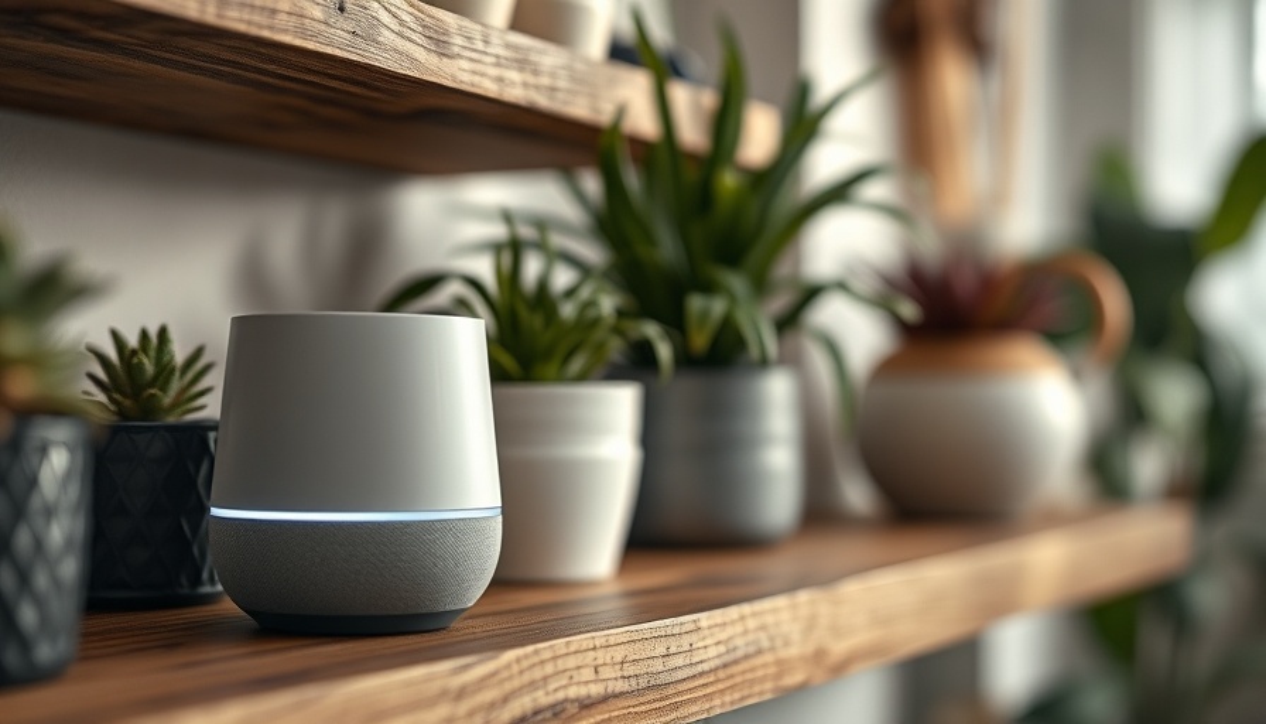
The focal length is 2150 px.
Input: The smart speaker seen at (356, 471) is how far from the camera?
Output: 75.7 centimetres.
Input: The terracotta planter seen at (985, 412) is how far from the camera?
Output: 126.9 centimetres.
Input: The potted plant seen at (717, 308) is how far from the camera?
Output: 103.0 centimetres.
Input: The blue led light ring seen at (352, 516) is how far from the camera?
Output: 75.5 centimetres.
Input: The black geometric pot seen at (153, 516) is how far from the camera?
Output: 82.6 centimetres.
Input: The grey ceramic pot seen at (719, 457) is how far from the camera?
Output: 107.5 centimetres.
